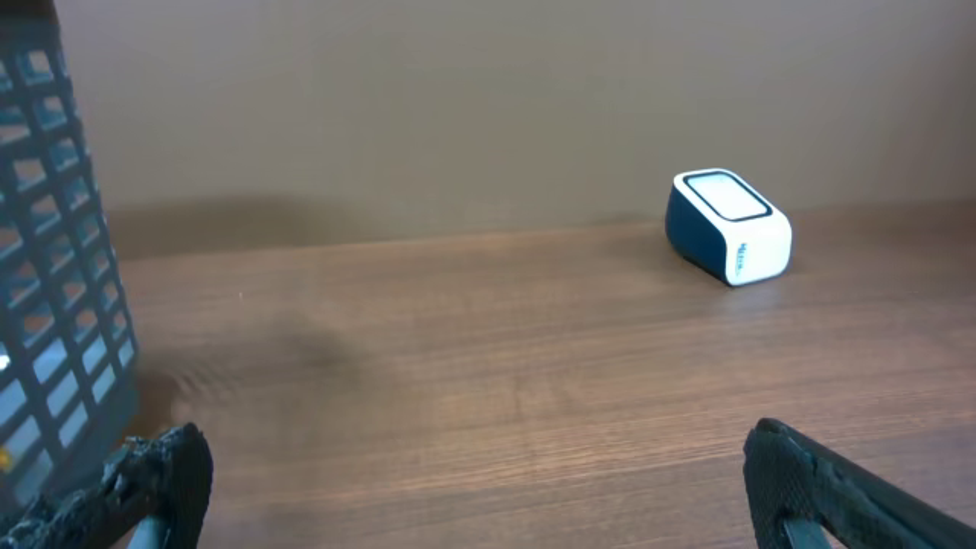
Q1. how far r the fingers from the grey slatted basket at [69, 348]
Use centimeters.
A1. About 31.2 cm from the grey slatted basket at [69, 348].

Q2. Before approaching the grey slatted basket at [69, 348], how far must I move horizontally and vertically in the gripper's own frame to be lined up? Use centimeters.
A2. To line the gripper up with the grey slatted basket at [69, 348] in its own frame, it should move 24.6 cm left and 9.3 cm down.

